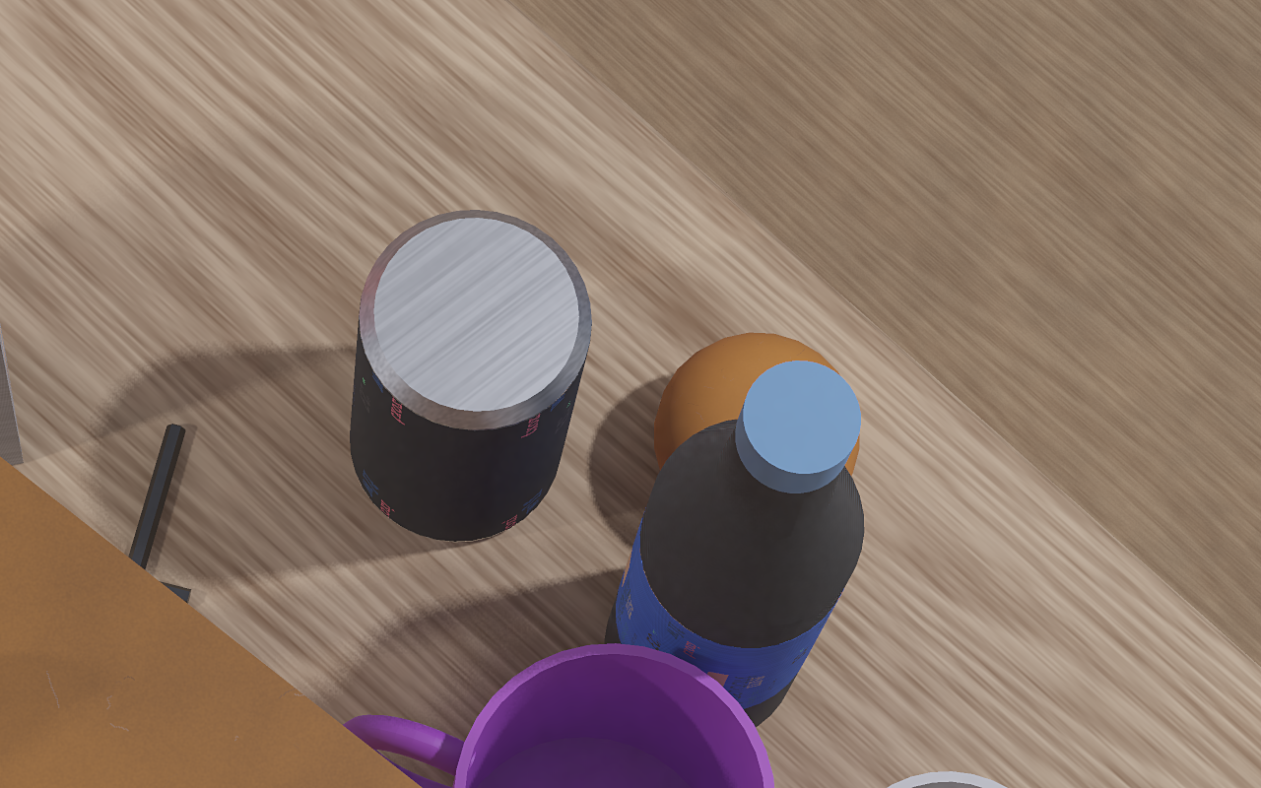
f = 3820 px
What is the distance between the camera and the bottle @ <750, 538>? (Unit: centimetres)
=> 100.9
From this vantage point, how far off is the can @ <466, 373>? (Unit: centimetres)
=> 107.2
How far into the scene is the point at <132, 627>, counting from the camera? (Unit: centimetres)
=> 83.4
Please estimate how far the hex key @ <158, 502> lies from the mug @ <591, 729>. (Unit: centimetres)
=> 15.1
From the camera, how far is the point at <890, 477>? (Unit: centimetres)
=> 120.3
